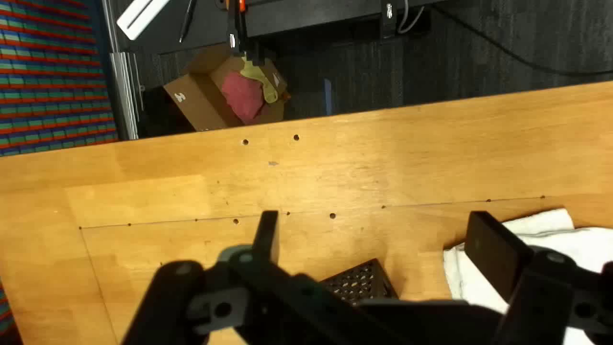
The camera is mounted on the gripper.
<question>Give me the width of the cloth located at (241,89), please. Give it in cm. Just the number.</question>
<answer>18.7</answer>
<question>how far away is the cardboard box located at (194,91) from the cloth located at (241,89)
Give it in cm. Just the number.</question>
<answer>21.3</answer>
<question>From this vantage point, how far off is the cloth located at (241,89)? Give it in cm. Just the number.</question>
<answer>140.9</answer>
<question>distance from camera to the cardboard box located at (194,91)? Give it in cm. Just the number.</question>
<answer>125.3</answer>
